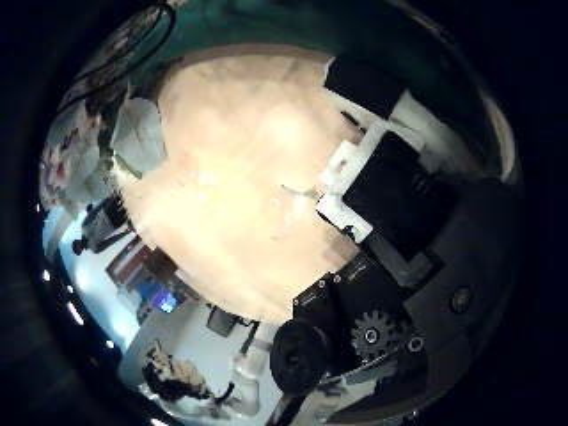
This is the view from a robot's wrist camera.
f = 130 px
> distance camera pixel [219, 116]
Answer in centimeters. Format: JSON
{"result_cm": 6.4}
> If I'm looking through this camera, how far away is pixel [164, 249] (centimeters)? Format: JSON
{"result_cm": 33.2}
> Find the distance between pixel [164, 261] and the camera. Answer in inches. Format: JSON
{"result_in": 13.6}
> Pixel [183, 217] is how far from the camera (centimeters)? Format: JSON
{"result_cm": 14.5}
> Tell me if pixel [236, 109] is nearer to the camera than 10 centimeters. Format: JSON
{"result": true}
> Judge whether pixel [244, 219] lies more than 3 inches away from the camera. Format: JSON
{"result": true}
